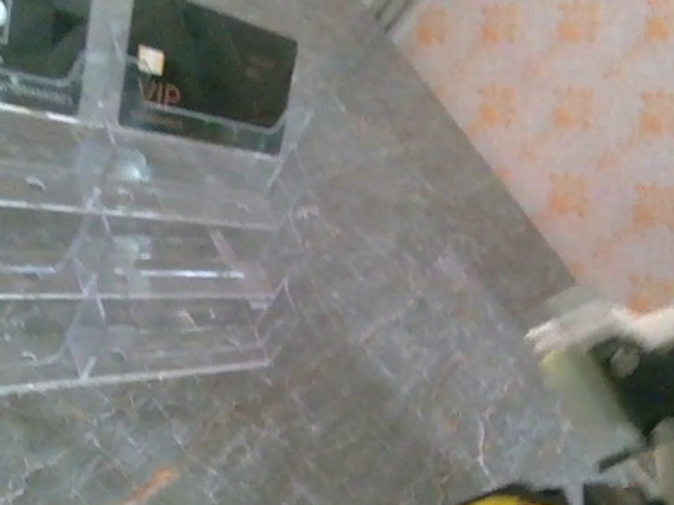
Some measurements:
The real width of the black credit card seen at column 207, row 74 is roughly 5 cm.
